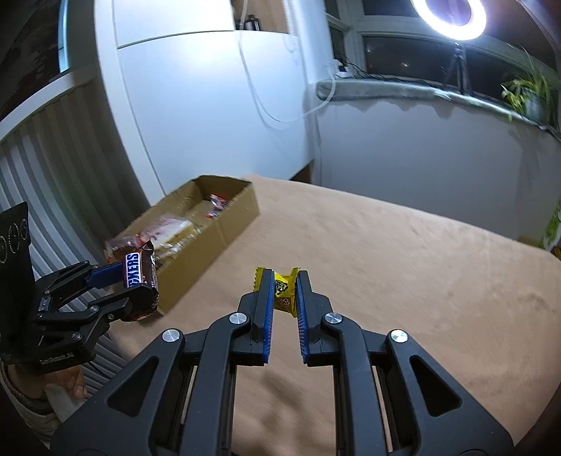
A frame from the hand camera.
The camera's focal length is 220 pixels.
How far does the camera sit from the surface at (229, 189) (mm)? about 407 mm
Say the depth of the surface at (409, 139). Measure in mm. about 595 mm
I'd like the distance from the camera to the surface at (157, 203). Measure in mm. about 374 mm
